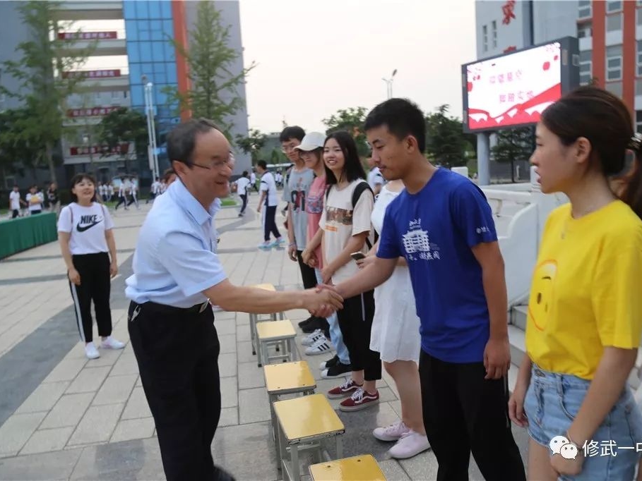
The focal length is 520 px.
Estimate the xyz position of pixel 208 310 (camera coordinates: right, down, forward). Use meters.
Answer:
(-0.54, 0.34, 2.50)

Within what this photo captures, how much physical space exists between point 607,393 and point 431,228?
85 centimetres

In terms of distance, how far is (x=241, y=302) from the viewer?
2.25 m

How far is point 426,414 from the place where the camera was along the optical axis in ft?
7.15

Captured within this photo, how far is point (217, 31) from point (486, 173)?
67.3 feet

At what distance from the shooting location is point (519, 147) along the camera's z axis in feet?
91.2

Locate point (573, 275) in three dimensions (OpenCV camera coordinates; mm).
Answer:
(682, 94, 1398)

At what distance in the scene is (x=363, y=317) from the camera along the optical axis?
3.57 m

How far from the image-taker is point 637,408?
1495 mm

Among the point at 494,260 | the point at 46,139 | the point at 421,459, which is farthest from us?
the point at 46,139

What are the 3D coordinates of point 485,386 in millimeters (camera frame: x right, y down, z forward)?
(625, 556, 1965)

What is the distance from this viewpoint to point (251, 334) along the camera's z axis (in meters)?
5.15

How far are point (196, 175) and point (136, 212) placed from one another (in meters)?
24.8

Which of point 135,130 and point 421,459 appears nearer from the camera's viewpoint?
point 421,459

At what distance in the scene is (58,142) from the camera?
40027 mm

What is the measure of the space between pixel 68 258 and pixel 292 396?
250 centimetres

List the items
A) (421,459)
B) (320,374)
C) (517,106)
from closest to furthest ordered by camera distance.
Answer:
(421,459) → (320,374) → (517,106)

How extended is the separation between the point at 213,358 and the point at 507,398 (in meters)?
1.34

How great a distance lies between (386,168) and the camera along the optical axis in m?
2.18

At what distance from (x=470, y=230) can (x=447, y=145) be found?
70.4ft

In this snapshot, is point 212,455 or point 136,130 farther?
point 136,130

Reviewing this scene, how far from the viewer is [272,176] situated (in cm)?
1045

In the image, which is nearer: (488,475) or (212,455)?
(488,475)
